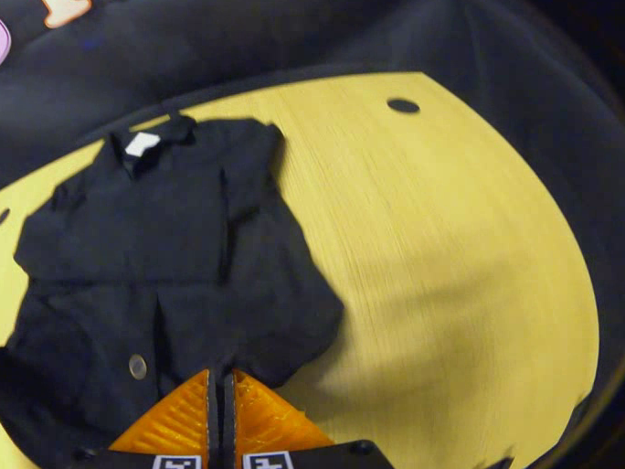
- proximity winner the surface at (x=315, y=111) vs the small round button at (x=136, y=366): small round button at (x=136, y=366)
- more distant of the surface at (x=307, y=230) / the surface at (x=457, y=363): surface at (x=307, y=230)
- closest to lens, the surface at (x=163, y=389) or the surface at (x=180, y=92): surface at (x=163, y=389)
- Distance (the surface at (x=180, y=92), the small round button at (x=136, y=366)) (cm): 70
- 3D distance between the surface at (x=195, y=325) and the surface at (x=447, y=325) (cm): 24
